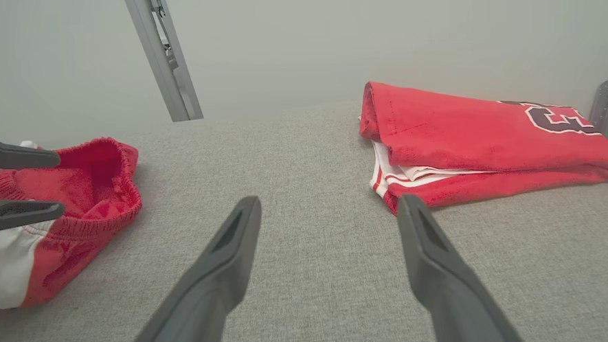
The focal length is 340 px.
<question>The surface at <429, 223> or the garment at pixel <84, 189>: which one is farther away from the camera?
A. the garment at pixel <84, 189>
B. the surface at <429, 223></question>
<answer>A.</answer>
